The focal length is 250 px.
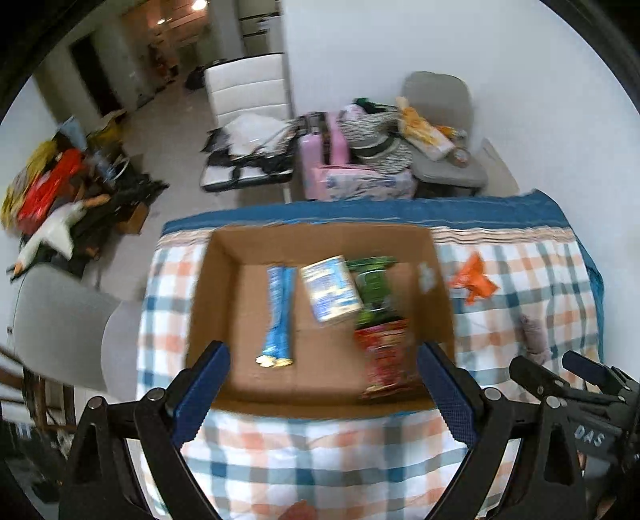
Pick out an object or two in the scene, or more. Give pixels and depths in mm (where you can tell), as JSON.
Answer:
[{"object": "orange packet", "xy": [474, 280], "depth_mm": 380}, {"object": "open cardboard box", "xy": [224, 288], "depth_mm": 386}, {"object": "red packet", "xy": [386, 356], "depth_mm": 333}, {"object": "grey chair", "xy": [60, 324]}, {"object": "green packet", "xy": [374, 288], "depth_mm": 363}, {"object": "blue packet", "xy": [280, 312], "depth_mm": 373}]

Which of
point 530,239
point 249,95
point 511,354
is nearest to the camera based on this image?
point 511,354

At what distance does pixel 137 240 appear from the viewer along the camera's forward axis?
1.380 metres

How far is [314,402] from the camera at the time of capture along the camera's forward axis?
13.18 inches

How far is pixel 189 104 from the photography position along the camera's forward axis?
2.251 metres

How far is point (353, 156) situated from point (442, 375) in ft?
3.877

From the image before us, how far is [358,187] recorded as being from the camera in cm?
110.4

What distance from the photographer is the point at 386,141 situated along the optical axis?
96.6 centimetres

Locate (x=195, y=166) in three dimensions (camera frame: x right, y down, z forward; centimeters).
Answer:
(-103.2, -86.5, 167.6)

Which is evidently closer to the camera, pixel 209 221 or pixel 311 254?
pixel 311 254

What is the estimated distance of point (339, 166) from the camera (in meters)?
1.083

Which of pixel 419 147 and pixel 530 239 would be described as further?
pixel 419 147

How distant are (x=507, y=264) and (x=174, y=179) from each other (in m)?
2.127

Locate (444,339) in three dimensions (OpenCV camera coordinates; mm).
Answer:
(168, 92, 299)

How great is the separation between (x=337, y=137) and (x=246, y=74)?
0.565m

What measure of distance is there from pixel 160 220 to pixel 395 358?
5.739ft

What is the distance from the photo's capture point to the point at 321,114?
1.068 metres

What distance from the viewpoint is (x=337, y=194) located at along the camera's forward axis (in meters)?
1.127
